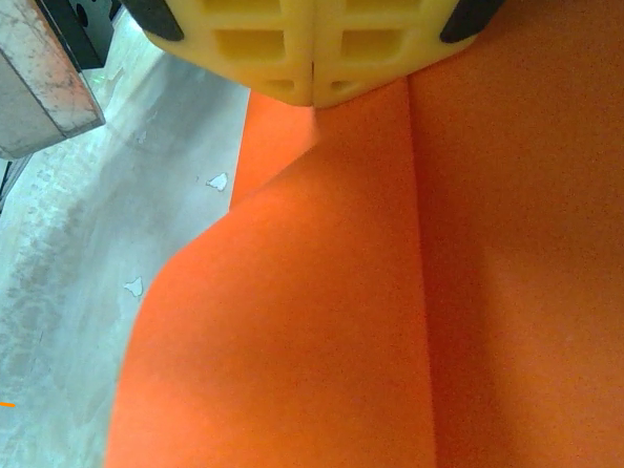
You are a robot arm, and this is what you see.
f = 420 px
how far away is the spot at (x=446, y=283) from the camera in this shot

6 cm

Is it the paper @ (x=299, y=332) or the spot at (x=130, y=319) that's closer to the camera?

the paper @ (x=299, y=332)

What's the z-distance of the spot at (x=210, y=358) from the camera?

9 cm

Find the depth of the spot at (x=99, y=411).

14 cm

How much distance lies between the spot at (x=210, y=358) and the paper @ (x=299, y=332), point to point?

3 cm

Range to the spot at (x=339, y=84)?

8 cm

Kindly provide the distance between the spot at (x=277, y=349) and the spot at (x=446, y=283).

4 cm

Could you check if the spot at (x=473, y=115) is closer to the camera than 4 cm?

no

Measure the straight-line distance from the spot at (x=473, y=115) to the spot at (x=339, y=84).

3 cm

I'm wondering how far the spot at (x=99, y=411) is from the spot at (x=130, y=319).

3 cm

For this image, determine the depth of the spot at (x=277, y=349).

8 cm

